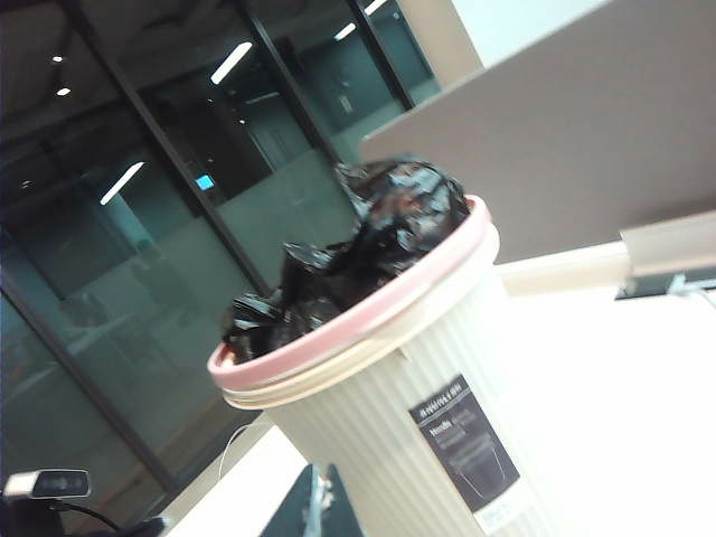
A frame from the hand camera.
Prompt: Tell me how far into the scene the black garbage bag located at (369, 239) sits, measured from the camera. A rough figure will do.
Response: 1 foot

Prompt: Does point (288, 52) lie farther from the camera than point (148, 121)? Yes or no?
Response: Yes

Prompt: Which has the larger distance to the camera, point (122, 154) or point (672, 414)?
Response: Point (122, 154)

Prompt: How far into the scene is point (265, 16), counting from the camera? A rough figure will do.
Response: 12 feet

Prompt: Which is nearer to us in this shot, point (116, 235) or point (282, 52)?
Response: Point (116, 235)

